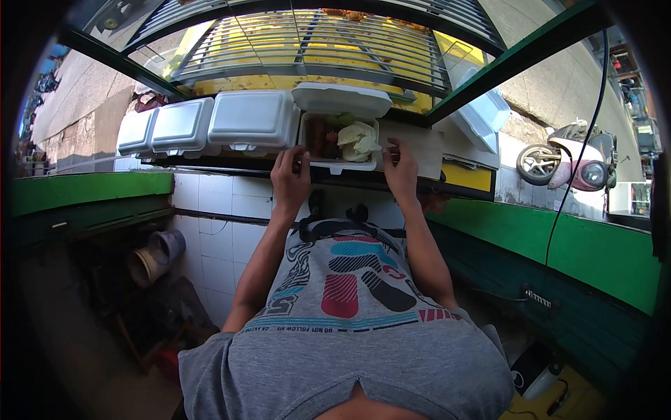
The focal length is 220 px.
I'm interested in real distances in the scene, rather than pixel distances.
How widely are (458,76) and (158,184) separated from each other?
1.611m

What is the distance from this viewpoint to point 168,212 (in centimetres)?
124.8

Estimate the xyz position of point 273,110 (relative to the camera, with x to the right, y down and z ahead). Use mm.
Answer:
(-127, -185, 367)

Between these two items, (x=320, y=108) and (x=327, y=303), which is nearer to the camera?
(x=327, y=303)

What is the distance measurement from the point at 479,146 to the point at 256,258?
62.6 cm

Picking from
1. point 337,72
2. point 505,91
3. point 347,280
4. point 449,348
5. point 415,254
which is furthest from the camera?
point 505,91

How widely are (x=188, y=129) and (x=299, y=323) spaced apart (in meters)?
0.431

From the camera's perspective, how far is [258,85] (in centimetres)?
45.8

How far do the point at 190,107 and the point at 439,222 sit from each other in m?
1.185

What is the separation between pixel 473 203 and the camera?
81.1cm

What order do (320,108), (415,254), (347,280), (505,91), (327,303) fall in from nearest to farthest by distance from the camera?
(327,303) < (347,280) < (415,254) < (320,108) < (505,91)

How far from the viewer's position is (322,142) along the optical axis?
0.473 metres

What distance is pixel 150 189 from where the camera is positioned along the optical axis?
943mm

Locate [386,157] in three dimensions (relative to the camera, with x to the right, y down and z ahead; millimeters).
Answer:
(99, -104, 440)

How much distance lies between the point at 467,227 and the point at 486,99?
53.8 cm

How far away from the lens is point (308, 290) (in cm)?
24.9

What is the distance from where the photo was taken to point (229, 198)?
4.289 feet

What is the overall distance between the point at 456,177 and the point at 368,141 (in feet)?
0.902

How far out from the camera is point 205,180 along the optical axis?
1277mm

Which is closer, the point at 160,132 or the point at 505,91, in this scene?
the point at 160,132

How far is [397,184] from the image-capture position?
42.1cm

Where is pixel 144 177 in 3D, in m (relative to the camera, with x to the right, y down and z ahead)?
(-1.157, -0.172, 0.866)

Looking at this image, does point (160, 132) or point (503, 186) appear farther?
point (503, 186)
